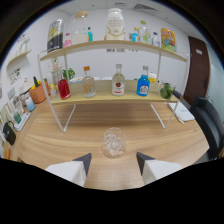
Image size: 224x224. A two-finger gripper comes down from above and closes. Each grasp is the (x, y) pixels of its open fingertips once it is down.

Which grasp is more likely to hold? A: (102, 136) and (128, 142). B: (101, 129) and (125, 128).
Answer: A

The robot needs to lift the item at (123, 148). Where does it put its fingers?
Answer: [[100, 142], [128, 143]]

